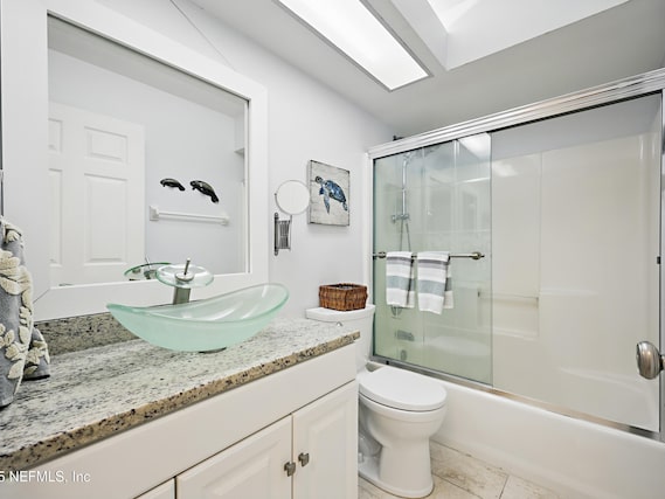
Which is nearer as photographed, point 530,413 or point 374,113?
point 530,413

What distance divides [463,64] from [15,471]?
6.88 feet

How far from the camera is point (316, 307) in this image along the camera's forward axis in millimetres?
1772

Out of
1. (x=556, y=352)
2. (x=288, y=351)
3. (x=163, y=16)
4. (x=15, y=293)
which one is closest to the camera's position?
(x=15, y=293)

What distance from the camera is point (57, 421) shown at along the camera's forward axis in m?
0.54

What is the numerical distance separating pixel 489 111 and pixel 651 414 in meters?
2.06

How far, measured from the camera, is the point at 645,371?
20.1 inches

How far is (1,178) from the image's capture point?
2.71ft

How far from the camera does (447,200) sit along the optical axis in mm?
1908

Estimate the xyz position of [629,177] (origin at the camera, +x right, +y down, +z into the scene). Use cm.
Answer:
(187, -46, 189)

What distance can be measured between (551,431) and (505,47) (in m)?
1.83

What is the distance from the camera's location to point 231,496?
0.72 m

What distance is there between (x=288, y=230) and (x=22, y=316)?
1.06m

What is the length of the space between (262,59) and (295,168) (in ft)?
1.80

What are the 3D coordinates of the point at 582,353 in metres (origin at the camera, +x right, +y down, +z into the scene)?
(1.68, 0.70, 2.01)

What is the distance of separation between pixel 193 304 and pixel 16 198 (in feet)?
1.85

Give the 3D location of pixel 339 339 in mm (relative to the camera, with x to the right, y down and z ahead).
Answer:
(25, 309, 1042)

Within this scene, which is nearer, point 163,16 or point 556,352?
point 163,16

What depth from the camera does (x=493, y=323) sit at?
235cm

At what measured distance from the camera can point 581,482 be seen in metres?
1.31

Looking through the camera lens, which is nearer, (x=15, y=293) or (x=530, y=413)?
(x=15, y=293)

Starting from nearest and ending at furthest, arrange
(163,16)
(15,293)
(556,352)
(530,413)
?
1. (15,293)
2. (163,16)
3. (530,413)
4. (556,352)

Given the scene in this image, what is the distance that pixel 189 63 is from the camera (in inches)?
48.5
